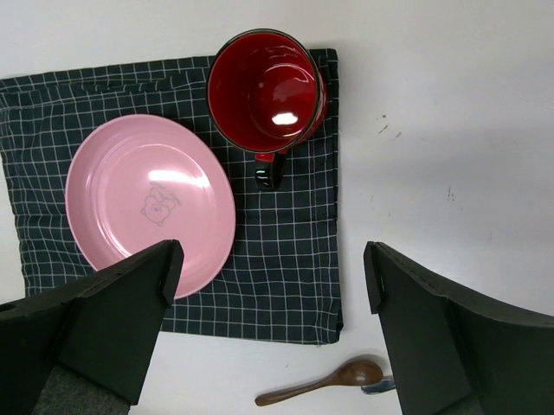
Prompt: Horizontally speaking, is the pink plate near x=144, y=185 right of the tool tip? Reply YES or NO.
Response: NO

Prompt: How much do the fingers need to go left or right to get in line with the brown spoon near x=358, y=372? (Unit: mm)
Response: right by 84 mm

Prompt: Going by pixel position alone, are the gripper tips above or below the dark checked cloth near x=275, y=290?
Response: above

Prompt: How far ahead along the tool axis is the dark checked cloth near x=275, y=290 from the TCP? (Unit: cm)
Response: 8.5 cm

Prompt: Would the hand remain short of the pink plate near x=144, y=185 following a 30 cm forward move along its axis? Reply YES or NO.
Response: NO

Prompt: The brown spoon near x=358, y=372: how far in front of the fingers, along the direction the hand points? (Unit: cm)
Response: 1.4 cm

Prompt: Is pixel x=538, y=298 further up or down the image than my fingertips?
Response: down

